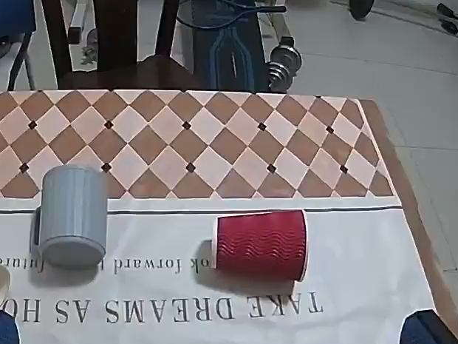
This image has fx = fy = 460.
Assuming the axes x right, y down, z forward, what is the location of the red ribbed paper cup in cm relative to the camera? (5.9, 7.0, 50.8)
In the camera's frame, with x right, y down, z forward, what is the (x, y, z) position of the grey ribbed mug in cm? (-14.9, 3.6, 48.4)
